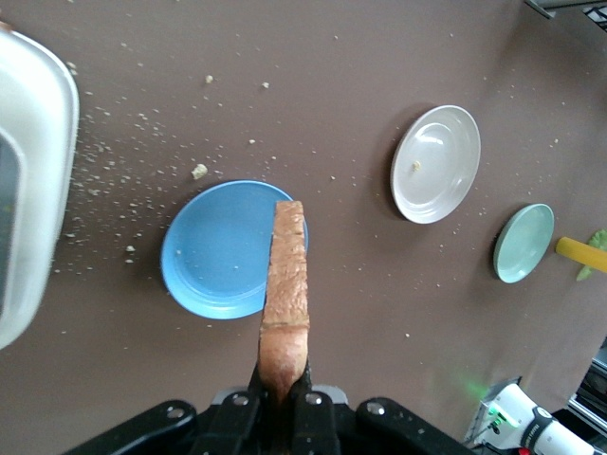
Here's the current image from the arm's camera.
the depth at point [502, 45]? [meters] Around 0.603 metres
Which one is deeper in the image, point [107, 419] or point [294, 343]? Point [107, 419]
Which one is more in the foreground, point [534, 373] or point [196, 373]? Point [196, 373]
Depth of point [260, 144] from the viewer? [meters] Around 0.465 metres
Work out how far point [196, 373] is from point [260, 144]. [meters] Around 0.351 metres
